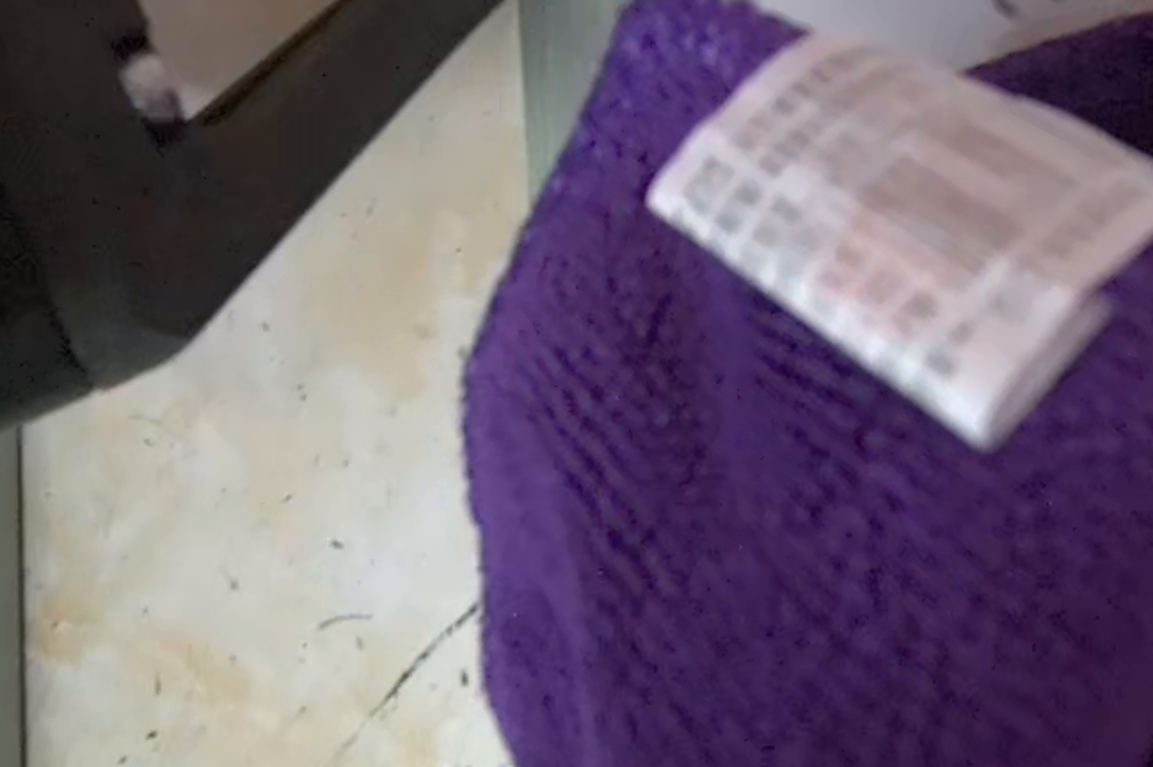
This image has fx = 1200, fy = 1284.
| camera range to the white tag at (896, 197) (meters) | 0.071 |
